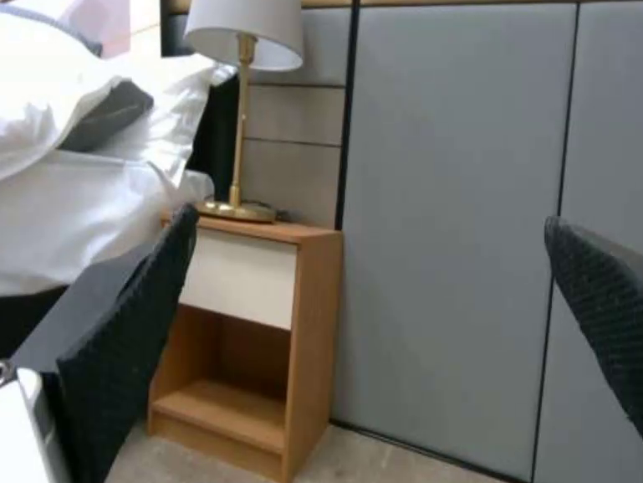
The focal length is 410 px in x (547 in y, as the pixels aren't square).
The surface at <201, 92> sits 1.145 m from the camera.
distance from the surface at <168, 197> to the surface at <344, 100> is roughly 0.484 m
The camera depth at the surface at <530, 190> is 0.936 m.
For the surface at <168, 197> versus the surface at <205, 369>, closer to the camera is the surface at <168, 197>.
The surface at <359, 411> is at a depth of 1.114 m.
Measured from the camera, the surface at <375, 324> is 1.089 m away.
Looking through the camera, the surface at <344, 100> is about 1.091 m away.
